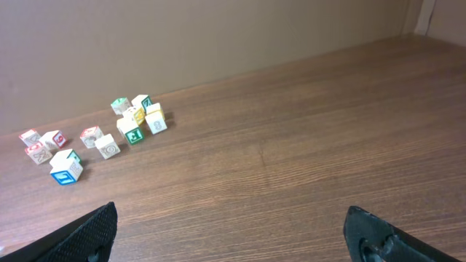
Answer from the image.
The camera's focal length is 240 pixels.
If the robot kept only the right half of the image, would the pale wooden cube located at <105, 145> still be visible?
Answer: no
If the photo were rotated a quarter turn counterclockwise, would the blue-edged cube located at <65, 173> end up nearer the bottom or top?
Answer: bottom
